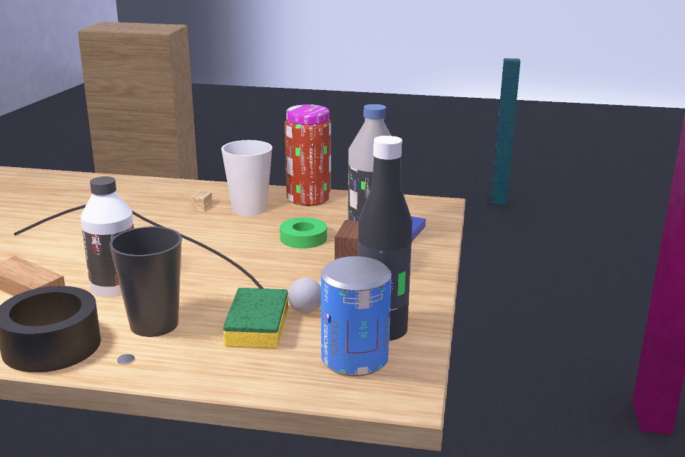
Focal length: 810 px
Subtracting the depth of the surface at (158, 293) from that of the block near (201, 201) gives 0.36 m.
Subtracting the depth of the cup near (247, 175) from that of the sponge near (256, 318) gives -0.30 m.
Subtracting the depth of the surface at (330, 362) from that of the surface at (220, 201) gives 0.45 m.
